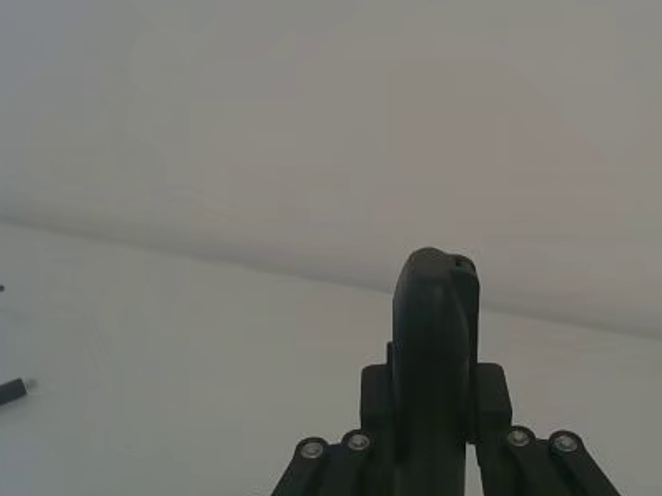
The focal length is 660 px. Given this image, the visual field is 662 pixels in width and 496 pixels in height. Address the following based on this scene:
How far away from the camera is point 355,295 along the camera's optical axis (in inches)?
19.86

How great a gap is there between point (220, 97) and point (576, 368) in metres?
0.345

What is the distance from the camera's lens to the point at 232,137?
553 millimetres

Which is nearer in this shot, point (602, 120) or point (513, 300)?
point (602, 120)

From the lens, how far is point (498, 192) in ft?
1.543

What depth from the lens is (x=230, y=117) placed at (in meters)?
0.546

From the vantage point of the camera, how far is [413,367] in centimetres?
14.9

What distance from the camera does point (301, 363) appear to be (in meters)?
0.423

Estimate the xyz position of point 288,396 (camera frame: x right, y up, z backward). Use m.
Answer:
(-0.024, -0.087, -0.389)

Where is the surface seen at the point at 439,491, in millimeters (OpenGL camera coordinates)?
(26, -58, -153)

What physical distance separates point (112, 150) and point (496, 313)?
375 millimetres

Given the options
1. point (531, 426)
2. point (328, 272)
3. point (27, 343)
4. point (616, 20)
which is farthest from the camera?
point (328, 272)

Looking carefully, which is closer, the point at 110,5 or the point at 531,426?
the point at 531,426

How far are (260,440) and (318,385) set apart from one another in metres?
0.058

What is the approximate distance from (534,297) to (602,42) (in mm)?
193

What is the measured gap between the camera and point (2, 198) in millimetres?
706

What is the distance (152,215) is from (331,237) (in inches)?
7.21

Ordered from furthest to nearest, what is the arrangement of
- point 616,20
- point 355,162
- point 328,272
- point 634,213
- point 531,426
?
point 328,272 > point 355,162 > point 634,213 > point 616,20 > point 531,426

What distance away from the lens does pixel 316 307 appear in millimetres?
491

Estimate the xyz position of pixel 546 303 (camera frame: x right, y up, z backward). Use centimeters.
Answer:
(16.5, -4.3, -48.6)

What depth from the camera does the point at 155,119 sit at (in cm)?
58.0

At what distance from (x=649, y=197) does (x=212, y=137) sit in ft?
1.144

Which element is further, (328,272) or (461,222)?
(328,272)
